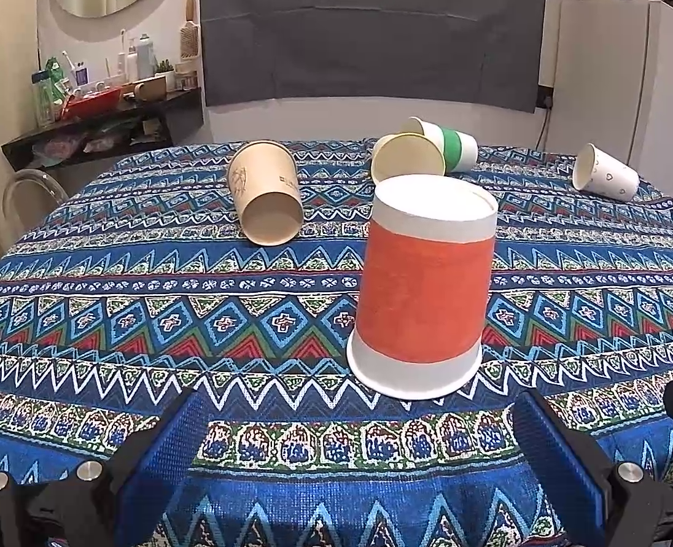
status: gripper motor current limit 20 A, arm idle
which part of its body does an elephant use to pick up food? An elephant picks up food with its trunk.
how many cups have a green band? Just one
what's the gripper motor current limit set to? The gripper motor current limit is 20 A.
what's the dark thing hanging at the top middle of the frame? A plain grey cloth or panel
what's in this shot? Several paper cups sit on a table with a blue patterned cloth, one upside down in front and the others on their sides, with a cluttered shelf behind on the left.
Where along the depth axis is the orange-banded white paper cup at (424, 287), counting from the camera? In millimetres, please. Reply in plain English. In this image, the depth of the orange-banded white paper cup at (424, 287) is roughly 148 mm.
